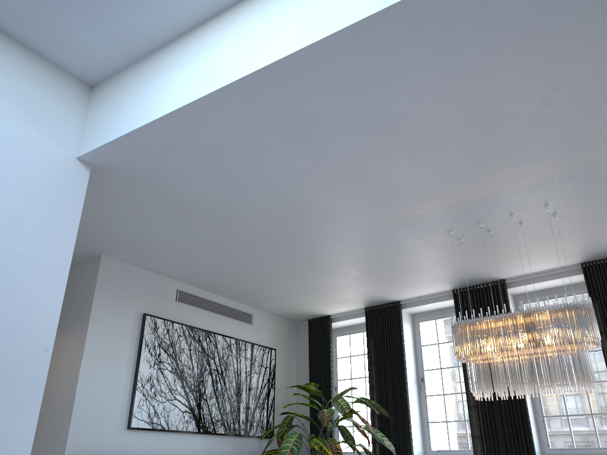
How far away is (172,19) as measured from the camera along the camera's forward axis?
3754mm

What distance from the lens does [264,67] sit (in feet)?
10.5

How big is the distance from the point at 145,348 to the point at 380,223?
3151 mm

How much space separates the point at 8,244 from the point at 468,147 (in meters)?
3.33

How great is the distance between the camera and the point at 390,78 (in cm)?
327

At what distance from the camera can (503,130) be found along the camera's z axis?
12.4 ft

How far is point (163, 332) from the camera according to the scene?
643 centimetres

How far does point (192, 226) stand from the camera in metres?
5.29

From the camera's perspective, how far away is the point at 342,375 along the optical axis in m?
8.40

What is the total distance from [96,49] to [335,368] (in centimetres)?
625

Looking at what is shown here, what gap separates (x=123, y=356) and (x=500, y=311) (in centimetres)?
462

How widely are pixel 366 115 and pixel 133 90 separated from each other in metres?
1.79

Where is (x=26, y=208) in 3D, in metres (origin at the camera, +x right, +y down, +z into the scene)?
(-1.94, 0.01, 3.69)

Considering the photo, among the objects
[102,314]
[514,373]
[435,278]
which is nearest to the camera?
[514,373]

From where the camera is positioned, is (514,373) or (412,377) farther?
(412,377)

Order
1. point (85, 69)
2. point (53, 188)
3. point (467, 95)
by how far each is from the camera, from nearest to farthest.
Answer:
point (467, 95) → point (53, 188) → point (85, 69)

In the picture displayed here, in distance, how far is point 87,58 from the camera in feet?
13.5

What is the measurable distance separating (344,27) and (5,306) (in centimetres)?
275

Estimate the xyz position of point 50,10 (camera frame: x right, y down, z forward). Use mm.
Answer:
(-1775, -1373, 3687)

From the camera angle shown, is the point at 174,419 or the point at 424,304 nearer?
the point at 174,419

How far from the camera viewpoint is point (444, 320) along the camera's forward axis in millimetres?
7583

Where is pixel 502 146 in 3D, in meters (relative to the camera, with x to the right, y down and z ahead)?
(1.50, -0.45, 3.95)

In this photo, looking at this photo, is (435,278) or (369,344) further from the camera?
(369,344)
